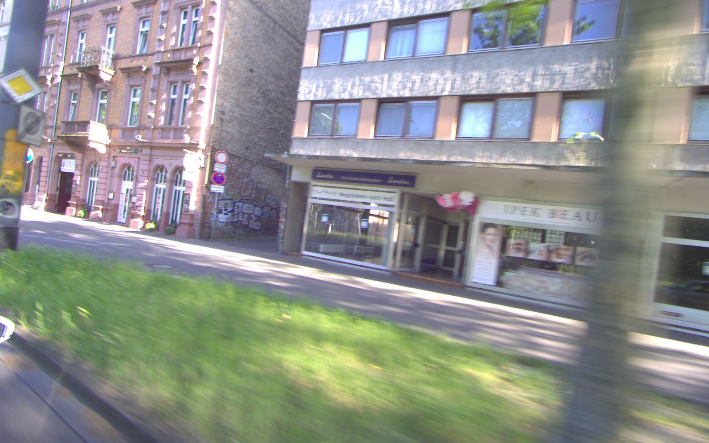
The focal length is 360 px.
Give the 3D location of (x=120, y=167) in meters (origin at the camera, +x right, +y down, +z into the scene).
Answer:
(-13.01, -3.41, 20.11)

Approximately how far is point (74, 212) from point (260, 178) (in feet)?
37.3

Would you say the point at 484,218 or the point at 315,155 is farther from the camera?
the point at 315,155

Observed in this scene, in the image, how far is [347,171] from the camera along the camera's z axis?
1376cm

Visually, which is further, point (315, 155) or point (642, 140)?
point (315, 155)

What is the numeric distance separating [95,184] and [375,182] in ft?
59.7

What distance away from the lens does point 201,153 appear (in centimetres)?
1722

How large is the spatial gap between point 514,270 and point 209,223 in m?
13.7

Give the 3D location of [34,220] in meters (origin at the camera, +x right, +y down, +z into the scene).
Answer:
(-15.26, -0.48, 17.28)

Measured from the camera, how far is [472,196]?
37.5 ft

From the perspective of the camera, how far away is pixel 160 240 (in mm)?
15571

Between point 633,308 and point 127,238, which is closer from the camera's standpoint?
point 633,308

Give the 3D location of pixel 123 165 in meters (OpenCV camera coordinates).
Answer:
(-12.78, -3.51, 20.07)

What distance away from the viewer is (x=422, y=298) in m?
9.61

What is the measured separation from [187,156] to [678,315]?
19.1 meters

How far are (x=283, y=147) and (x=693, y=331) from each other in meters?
19.3

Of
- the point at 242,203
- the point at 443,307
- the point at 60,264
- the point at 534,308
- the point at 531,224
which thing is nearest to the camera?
the point at 60,264

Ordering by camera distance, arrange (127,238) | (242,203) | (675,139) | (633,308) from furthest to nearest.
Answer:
(242,203) > (127,238) > (633,308) > (675,139)

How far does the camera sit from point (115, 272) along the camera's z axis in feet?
20.7

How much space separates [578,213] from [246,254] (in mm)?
11314

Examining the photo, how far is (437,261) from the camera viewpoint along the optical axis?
1667 cm

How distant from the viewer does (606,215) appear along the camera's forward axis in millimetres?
1594

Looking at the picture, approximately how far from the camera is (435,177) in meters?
12.3
